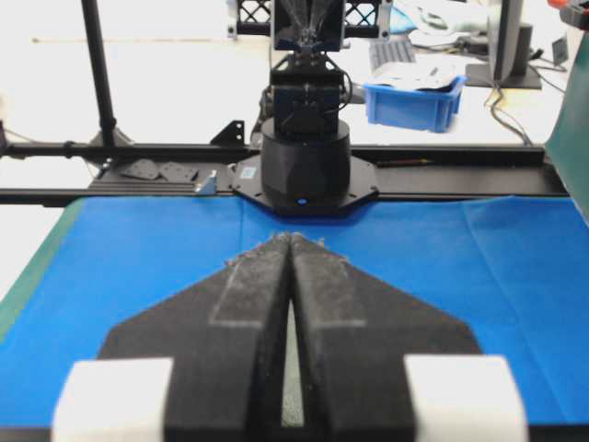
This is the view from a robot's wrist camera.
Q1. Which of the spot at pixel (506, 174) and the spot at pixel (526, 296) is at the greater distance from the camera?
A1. The spot at pixel (506, 174).

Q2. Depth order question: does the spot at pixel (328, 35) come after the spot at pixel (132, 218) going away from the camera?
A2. No.

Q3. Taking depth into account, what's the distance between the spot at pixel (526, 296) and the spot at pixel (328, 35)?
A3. 367 mm.

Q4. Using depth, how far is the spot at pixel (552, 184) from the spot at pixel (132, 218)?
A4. 615 mm.

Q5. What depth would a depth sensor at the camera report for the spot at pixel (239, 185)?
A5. 836 mm.

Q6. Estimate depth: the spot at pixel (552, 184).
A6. 901 mm.

